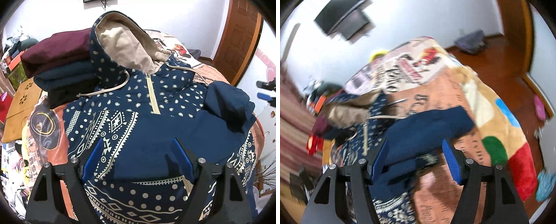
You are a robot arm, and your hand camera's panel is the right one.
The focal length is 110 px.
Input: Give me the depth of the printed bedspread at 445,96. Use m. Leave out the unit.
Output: 0.265
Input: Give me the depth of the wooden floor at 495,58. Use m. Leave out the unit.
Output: 0.876
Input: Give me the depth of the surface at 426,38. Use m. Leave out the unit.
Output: 0.606
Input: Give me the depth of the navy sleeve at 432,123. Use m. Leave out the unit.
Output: 0.203
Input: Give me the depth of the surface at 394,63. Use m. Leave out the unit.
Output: 0.606
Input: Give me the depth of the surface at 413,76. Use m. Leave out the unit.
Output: 0.479
